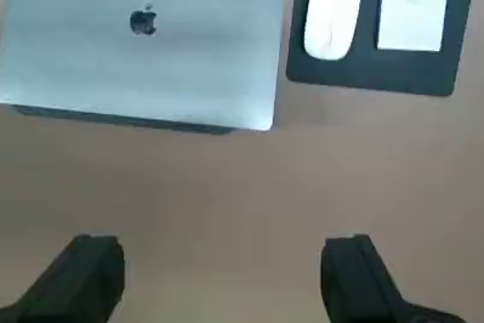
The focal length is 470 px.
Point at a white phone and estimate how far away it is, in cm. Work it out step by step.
Location: (413, 11)
Opposite edges: (380, 10), (444, 14)
Apparent span = sqrt((444 - 380)^2 + (14 - 10)^2) = 64 px
Physical span ≈ 7.7 cm
Distance = focal length * physical span / apparent span = 470 * 7.7 / 64 = 56.5 cm
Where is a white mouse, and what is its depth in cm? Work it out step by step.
Location: (334, 11)
Opposite edges: (307, 6), (358, 15)
Apparent span = sqrt((358 - 307)^2 + (15 - 6)^2) = 52 px
Physical span ≈ 6.0 cm
Distance = focal length * physical span / apparent span = 470 * 6.0 / 52 = 54.2 cm
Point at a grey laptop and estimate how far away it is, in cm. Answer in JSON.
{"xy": [141, 22], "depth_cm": 51.4}
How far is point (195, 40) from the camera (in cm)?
51.4
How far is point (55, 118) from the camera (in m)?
0.608
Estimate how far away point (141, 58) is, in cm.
51.1
